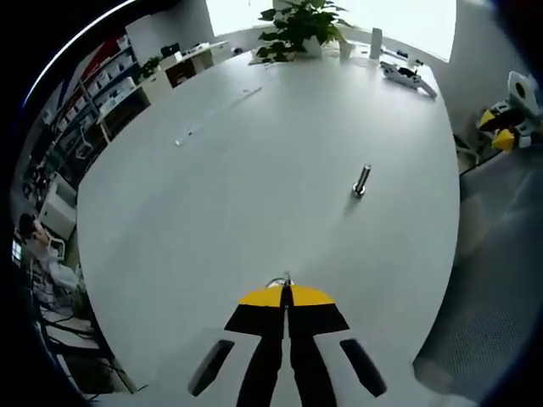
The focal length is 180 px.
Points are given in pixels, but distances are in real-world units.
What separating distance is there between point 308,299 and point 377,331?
15.8cm

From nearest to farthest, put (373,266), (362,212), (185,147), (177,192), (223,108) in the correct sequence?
(373,266) < (362,212) < (177,192) < (185,147) < (223,108)

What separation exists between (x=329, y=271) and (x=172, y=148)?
0.417 metres

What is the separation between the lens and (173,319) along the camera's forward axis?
178 mm

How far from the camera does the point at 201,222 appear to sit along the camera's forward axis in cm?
24.9

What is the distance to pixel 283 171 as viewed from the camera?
27.9cm

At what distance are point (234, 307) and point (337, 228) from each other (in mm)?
164

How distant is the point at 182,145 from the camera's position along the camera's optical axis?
0.353m

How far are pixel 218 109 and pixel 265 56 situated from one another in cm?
39.9

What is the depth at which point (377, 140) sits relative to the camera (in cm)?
30.1

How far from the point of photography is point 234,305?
189mm

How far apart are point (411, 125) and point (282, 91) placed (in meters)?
0.355

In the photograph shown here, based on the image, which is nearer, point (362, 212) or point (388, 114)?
point (362, 212)

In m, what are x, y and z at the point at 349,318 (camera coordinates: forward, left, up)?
(0.169, -0.076, -0.130)

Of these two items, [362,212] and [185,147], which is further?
[185,147]

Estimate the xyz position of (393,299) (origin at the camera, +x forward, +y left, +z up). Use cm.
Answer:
(17.0, -13.6, -11.6)

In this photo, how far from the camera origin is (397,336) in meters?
0.144

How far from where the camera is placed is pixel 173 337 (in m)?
0.163

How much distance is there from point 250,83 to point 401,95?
0.511 meters

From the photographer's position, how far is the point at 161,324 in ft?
0.566

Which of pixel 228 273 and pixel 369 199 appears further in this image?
pixel 369 199

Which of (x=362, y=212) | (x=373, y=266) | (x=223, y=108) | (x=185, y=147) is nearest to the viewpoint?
(x=373, y=266)

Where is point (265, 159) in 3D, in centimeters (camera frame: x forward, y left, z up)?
(29.6, 3.0, 7.9)
